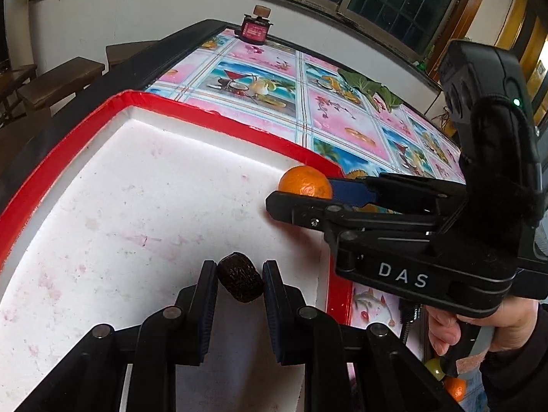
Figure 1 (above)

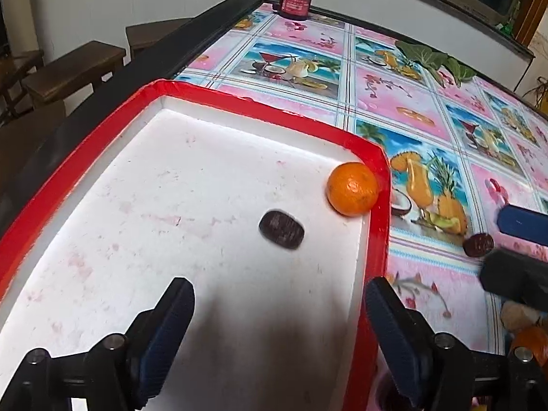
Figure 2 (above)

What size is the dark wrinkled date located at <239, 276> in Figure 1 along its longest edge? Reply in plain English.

My estimate is 27 mm.

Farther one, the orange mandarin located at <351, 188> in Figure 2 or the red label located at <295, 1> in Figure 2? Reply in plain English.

The red label is further away.

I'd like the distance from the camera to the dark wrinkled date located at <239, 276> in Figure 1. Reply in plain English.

About 111 mm.

